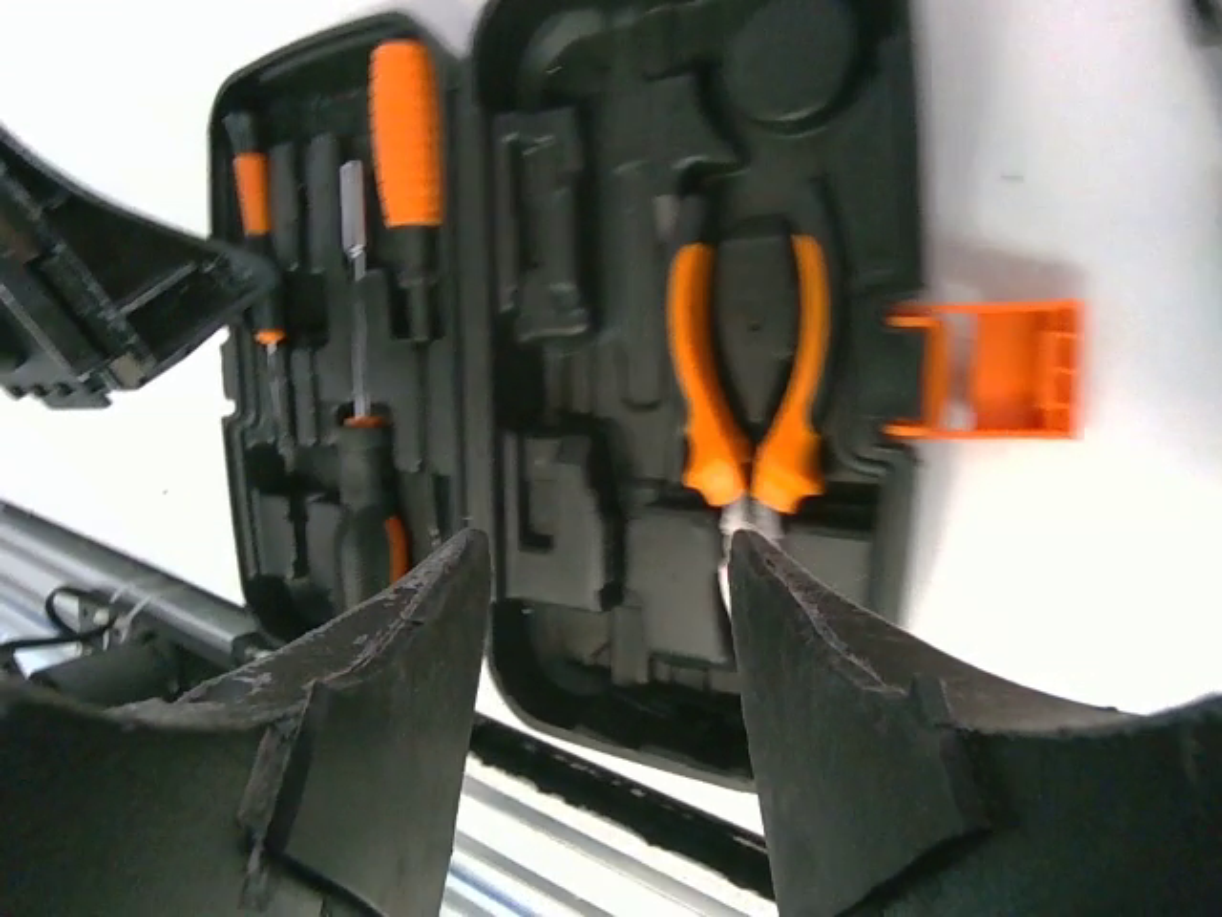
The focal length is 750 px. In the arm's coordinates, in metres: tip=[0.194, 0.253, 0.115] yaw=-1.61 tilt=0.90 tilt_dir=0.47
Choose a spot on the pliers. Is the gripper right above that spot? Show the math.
Pliers: pixel (787, 476)
Going straight down, the gripper lands at: (753, 481)
Error right in the image: about 0.011 m
Error up in the image: about 0.002 m
Image right, in the arm's axes = (cos(yaw), sin(yaw)) = (cos(-1.61), sin(-1.61)) = (-0.039, -0.999)
Image up, in the arm's axes = (-sin(yaw), cos(yaw)) = (0.999, -0.039)
Move = error right * image right + error up * image up = 0.011 * (-0.039, -0.999) + 0.002 * (0.999, -0.039) = (0.002, -0.011) m
New position = tip + move = (0.194, 0.253) + (0.002, -0.011) = (0.196, 0.242) m
Distance to move = sqrt(0.002^2 + (-0.011)^2) = 0.011 m
Lined up (within 0.02 m)? 0.011 < 0.02, so yes
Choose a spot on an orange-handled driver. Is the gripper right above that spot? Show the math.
Orange-handled driver: pixel (405, 109)
Going straight down, the gripper lands at: (753, 481)
Error right in the image: about -0.132 m
Error up in the image: about 0.123 m
Image right, in the arm's axes = (cos(yaw), sin(yaw)) = (cos(-1.61), sin(-1.61)) = (-0.039, -0.999)
Image up, in the arm's axes = (-sin(yaw), cos(yaw)) = (0.999, -0.039)
Move = error right * image right + error up * image up = -0.132 * (-0.039, -0.999) + 0.123 * (0.999, -0.039) = (0.128, 0.127) m
New position = tip + move = (0.194, 0.253) + (0.128, 0.127) = (0.322, 0.380) m
Distance to move = sqrt(0.128^2 + 0.127^2) = 0.180 m
Lined up (within 0.02 m)? 0.180 >= 0.02, so no
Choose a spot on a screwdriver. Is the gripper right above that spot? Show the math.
Screwdriver: pixel (371, 539)
Going straight down, the gripper lands at: (753, 481)
Error right in the image: about -0.163 m
Error up in the image: about -0.038 m
Image right, in the arm's axes = (cos(yaw), sin(yaw)) = (cos(-1.61), sin(-1.61)) = (-0.039, -0.999)
Image up, in the arm's axes = (-sin(yaw), cos(yaw)) = (0.999, -0.039)
Move = error right * image right + error up * image up = -0.163 * (-0.039, -0.999) + (-0.038) * (0.999, -0.039) = (-0.032, 0.164) m
New position = tip + move = (0.194, 0.253) + (-0.032, 0.164) = (0.162, 0.417) m
Distance to move = sqrt((-0.032)^2 + 0.164^2) = 0.167 m
Lined up (within 0.02 m)? 0.167 >= 0.02, so no
